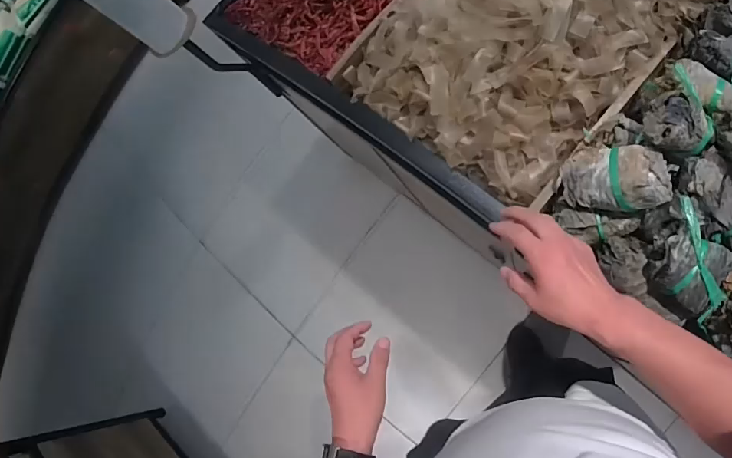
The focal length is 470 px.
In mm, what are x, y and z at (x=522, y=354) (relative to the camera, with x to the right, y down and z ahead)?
(503, 403, 1427)

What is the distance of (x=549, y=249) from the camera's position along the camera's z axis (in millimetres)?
451

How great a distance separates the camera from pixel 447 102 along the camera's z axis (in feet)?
2.121

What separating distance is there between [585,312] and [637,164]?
204 mm

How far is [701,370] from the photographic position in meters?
0.322

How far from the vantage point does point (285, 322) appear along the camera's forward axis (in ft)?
5.683

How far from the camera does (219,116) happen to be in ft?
6.070

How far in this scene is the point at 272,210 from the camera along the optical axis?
72.60 inches

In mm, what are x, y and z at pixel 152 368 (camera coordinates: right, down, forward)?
(-993, 557, 1903)

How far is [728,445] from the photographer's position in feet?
1.059

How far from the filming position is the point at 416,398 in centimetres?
144.9

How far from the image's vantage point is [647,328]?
0.386 m

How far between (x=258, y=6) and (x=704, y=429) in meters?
1.022

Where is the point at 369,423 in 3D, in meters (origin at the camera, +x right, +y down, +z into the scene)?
(-0.002, 0.209, 0.486)
